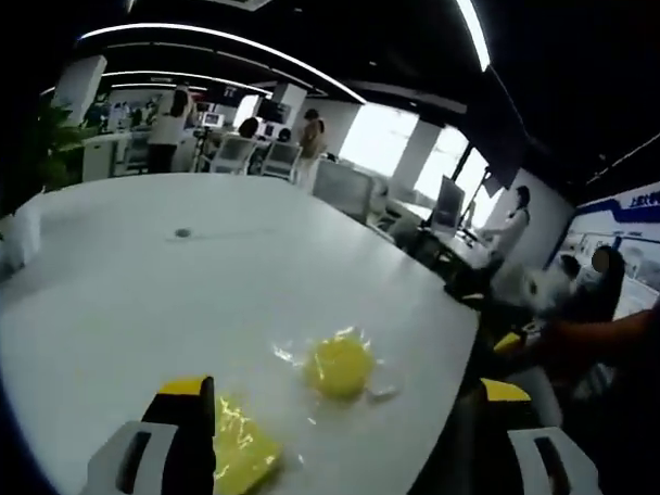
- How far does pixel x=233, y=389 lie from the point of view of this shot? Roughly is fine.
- 20 centimeters
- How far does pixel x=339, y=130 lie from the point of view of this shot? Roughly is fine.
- 509 centimeters
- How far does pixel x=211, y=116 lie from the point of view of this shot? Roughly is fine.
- 246 centimeters
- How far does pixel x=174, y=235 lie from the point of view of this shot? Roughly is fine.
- 42 centimeters
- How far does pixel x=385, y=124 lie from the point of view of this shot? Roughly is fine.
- 439 centimeters
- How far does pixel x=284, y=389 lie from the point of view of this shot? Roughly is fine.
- 23 centimeters
